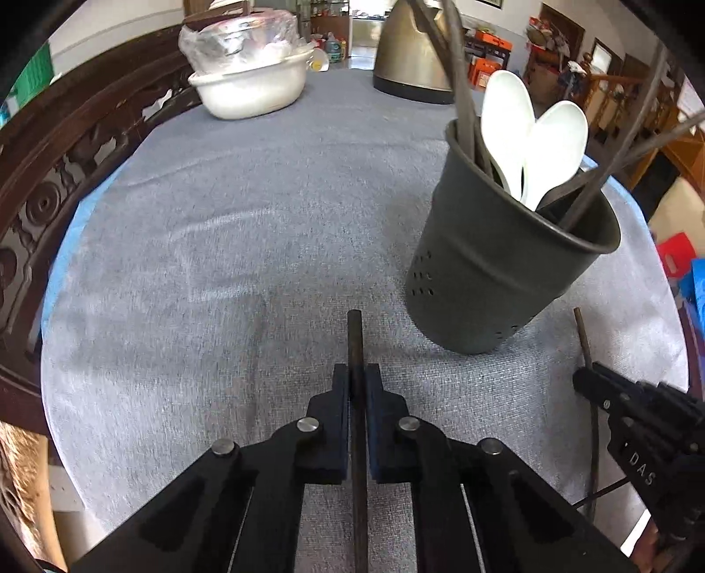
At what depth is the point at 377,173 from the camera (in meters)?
0.201

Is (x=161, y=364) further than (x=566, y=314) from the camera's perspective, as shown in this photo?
No

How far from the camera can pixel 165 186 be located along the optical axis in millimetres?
195

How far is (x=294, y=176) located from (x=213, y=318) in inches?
5.07

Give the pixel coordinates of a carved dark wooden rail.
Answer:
(53, 176)

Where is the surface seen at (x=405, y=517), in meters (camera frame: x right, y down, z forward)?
(0.024, 0.097, 0.091)

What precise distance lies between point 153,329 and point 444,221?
0.530ft

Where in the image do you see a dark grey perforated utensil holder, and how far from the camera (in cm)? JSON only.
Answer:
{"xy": [498, 265], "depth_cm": 7.4}

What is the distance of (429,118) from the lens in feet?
0.895

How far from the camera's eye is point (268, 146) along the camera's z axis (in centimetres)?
22.2

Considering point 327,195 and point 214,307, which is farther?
point 327,195

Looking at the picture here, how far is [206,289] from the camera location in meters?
0.143

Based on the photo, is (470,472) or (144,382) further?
(144,382)

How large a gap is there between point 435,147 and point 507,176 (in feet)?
0.633

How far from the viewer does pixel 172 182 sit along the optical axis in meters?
0.197

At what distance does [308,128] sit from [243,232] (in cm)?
16.1

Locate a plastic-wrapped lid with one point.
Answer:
[246, 42]

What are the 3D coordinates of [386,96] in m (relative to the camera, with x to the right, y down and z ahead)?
(0.050, -0.300, 0.309)

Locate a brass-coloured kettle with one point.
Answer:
(414,53)

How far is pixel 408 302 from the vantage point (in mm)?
137

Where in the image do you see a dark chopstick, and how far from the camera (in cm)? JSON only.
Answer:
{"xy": [355, 340], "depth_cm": 12.9}

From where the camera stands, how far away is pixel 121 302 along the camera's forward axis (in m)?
0.136
